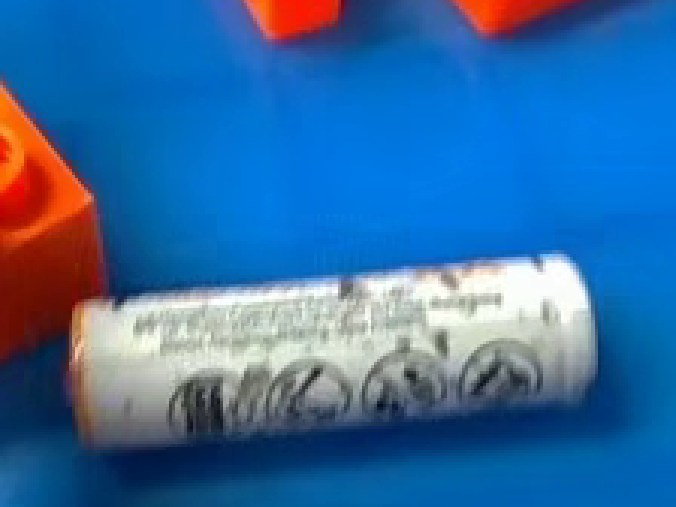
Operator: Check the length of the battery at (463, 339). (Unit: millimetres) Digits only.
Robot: 49
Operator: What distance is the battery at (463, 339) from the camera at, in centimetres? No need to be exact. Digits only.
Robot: 11
